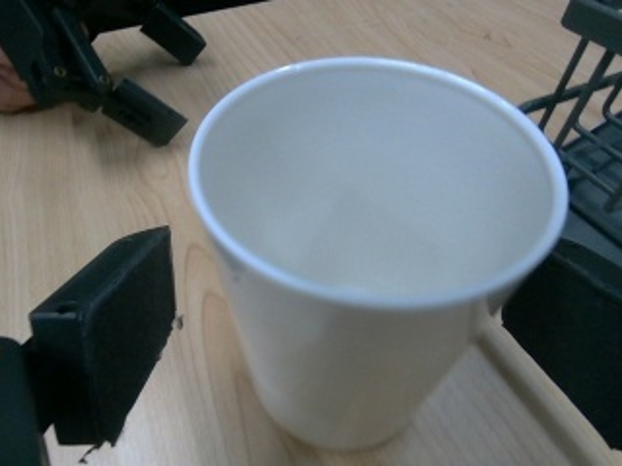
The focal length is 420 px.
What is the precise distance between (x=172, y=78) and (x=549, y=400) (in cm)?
28.9

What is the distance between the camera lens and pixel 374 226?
136 millimetres

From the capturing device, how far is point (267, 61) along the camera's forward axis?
1.029ft

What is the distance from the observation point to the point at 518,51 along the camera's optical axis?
0.33 m

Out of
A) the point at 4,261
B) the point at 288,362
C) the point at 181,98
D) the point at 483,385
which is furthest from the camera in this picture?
the point at 181,98

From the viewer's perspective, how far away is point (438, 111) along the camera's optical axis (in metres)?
0.11

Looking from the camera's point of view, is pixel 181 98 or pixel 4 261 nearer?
pixel 4 261

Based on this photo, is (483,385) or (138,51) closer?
(483,385)

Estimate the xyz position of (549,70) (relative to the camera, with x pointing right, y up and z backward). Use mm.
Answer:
(171, 117, -308)

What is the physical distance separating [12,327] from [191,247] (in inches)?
3.12

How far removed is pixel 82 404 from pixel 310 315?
38 mm

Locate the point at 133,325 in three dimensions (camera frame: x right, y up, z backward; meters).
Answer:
(-0.032, -0.017, -0.075)

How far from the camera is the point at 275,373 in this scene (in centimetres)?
10.5

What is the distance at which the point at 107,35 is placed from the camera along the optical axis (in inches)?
13.35

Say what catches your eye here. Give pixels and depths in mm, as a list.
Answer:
- upright white paper cup (376,241): 140 mm

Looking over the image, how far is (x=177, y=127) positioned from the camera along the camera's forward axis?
9.19 inches

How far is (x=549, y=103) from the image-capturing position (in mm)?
168

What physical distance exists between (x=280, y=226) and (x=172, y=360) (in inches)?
2.99
